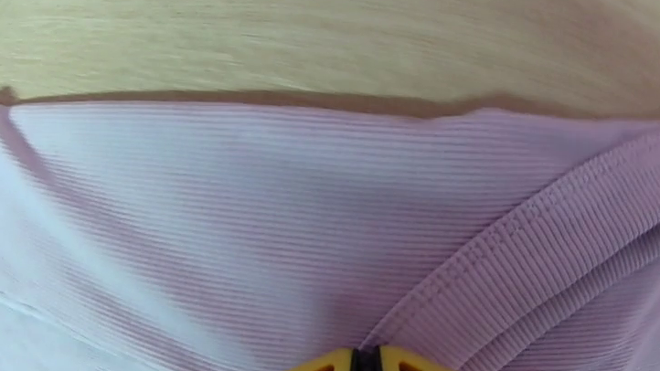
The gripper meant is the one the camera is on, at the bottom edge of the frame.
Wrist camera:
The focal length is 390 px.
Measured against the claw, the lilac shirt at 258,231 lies left.
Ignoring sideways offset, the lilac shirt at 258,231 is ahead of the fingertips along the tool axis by 2 cm.
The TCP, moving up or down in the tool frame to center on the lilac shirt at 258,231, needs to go 3 cm up.
